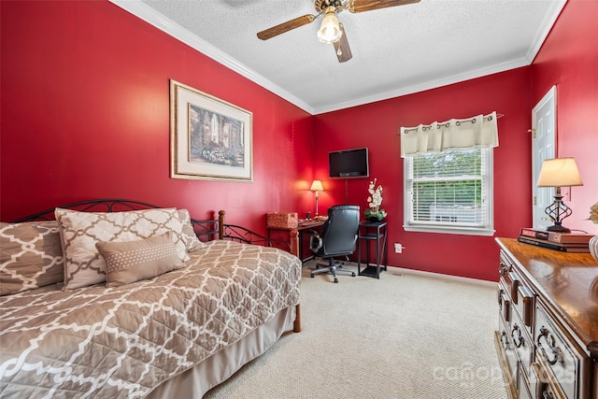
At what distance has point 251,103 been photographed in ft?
10.4

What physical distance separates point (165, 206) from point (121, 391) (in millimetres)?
1574

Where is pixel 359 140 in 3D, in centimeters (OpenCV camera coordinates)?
(99, -97, 401)

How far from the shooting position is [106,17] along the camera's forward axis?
6.12 feet

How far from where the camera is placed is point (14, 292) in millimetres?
1233

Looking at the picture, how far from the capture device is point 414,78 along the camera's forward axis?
3287 mm

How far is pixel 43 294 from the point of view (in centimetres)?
122

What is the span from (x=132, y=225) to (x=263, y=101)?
240 cm

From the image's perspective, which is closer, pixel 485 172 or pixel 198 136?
pixel 198 136

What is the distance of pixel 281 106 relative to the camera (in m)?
3.71

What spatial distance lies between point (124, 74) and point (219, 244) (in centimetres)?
161

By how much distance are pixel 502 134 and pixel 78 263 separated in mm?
4210

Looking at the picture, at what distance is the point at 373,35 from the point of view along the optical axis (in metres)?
2.40

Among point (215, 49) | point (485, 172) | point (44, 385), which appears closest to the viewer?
point (44, 385)

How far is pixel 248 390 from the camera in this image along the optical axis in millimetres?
1433

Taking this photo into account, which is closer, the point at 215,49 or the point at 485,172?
the point at 215,49

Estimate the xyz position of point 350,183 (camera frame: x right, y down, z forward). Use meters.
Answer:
(0.88, -0.27, 4.11)

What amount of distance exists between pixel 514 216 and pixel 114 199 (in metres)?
4.17

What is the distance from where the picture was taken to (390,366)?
1.61 metres

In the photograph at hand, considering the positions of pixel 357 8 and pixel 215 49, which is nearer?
pixel 357 8

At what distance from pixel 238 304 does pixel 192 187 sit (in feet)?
4.75

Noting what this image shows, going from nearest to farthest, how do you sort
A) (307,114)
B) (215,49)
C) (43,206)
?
(43,206), (215,49), (307,114)

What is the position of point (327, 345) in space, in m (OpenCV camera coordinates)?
(0.22, 1.11, 1.84)
